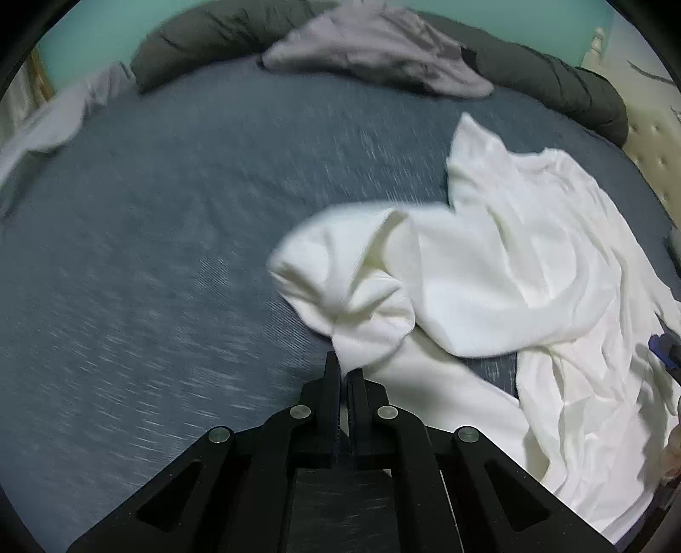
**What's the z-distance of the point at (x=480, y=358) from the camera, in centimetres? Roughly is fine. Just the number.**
16

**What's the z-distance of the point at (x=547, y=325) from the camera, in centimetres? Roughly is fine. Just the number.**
16

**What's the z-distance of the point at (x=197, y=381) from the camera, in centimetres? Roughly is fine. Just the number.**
14

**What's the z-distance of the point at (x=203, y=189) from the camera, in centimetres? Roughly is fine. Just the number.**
21

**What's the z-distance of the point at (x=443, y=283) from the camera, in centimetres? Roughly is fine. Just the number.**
16

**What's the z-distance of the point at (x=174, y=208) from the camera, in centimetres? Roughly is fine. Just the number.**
20

